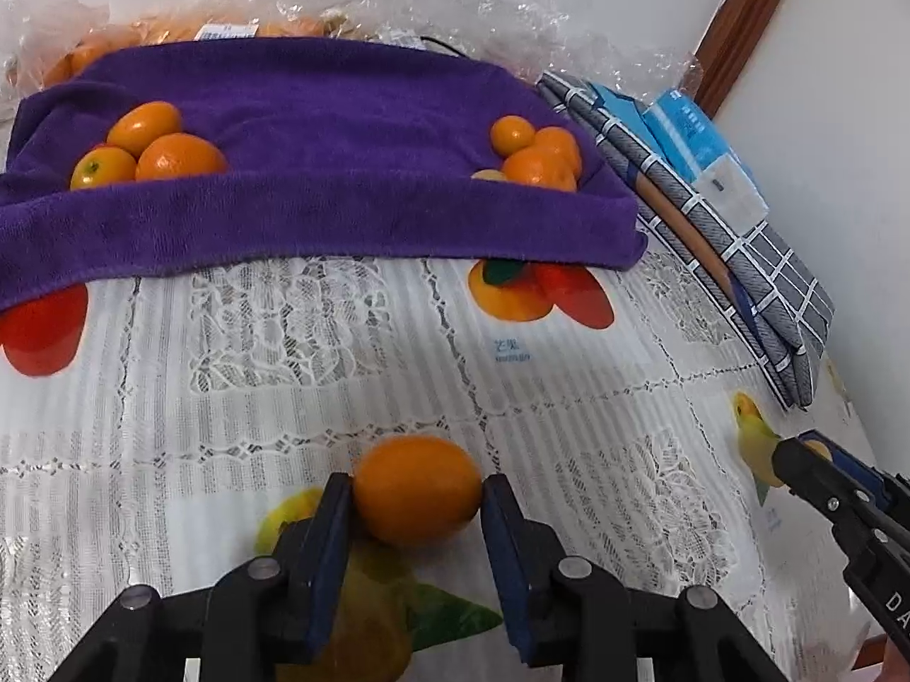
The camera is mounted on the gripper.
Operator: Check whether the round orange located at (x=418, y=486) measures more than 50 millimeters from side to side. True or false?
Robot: False
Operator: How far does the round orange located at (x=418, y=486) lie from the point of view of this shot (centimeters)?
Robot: Around 10.7 centimeters
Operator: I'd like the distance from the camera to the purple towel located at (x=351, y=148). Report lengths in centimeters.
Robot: Around 22.3 centimeters
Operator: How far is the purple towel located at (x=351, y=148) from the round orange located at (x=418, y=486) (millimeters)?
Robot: Around 200 millimeters
